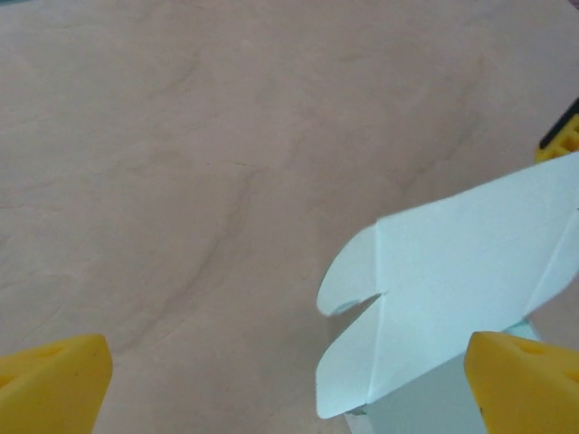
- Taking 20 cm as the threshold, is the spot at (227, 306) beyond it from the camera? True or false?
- True.
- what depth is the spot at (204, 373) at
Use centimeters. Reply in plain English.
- From the viewpoint of this photo, the spot at (204, 373) is 24.8 cm away.
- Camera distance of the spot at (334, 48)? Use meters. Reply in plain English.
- The spot at (334, 48) is at a depth of 0.405 m.
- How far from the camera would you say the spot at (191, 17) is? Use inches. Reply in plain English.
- The spot at (191, 17) lies at roughly 15.1 in from the camera.
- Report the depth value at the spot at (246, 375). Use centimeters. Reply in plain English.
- The z-distance from the camera to the spot at (246, 375) is 25.3 cm.
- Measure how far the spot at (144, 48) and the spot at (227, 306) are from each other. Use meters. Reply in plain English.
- Taking depth into account, the spot at (144, 48) and the spot at (227, 306) are 0.271 m apart.
